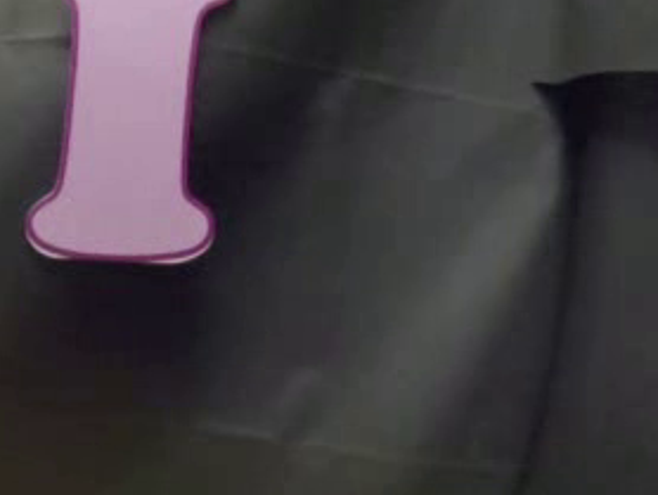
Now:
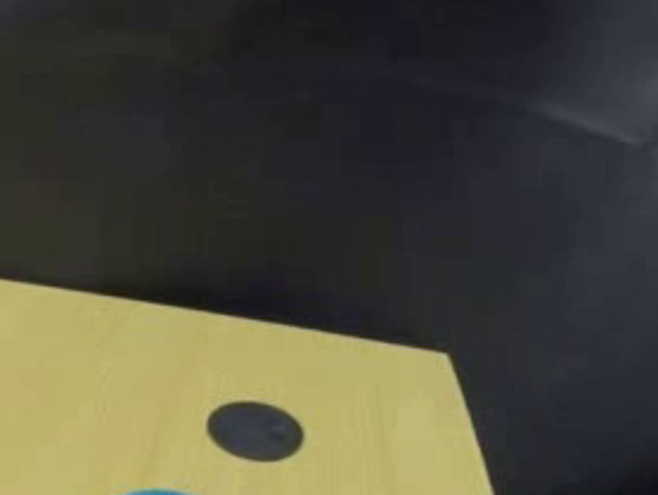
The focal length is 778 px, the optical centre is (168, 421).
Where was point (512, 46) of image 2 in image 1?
[155, 403]
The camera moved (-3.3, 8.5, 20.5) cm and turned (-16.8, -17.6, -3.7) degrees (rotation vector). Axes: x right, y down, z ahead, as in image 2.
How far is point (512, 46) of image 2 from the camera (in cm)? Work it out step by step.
Match in image 1: (155, 403)
Lens distortion: too large to triangulate
Depth ~ 46.2 cm
